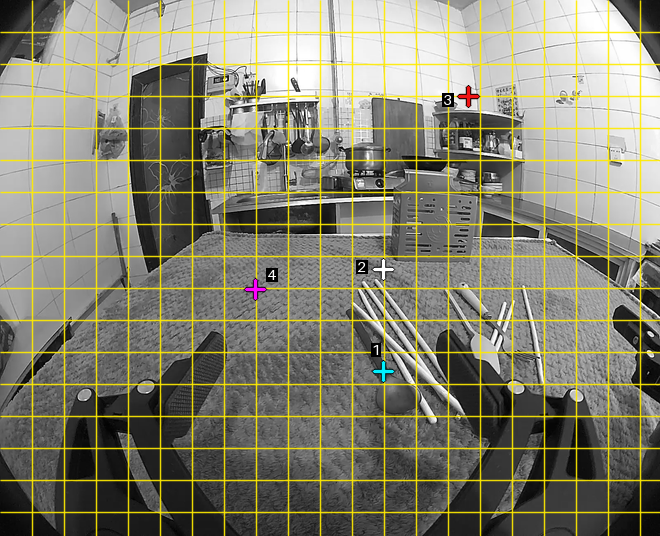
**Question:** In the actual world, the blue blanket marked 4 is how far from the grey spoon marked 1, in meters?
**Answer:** 0.230 m

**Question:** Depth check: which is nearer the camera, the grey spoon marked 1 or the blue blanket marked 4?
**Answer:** the grey spoon

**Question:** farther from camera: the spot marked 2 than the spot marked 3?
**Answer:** nope

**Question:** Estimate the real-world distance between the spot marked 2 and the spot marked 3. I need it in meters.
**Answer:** 2.285 m

